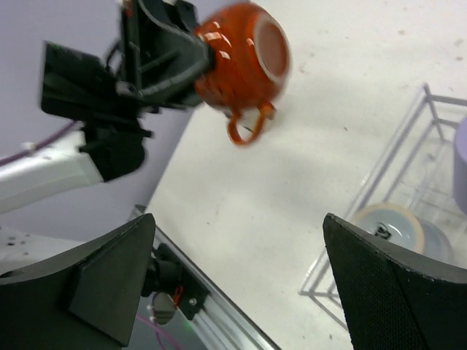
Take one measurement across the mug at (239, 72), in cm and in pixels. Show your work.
Real span ≈ 7.8 cm
Endpoints: (203, 99), (286, 40)
Apparent span = √((286 - 203)² + (99 - 40)²) = 102 px
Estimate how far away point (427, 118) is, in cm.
40.0
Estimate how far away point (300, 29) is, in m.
0.626
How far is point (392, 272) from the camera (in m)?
0.082
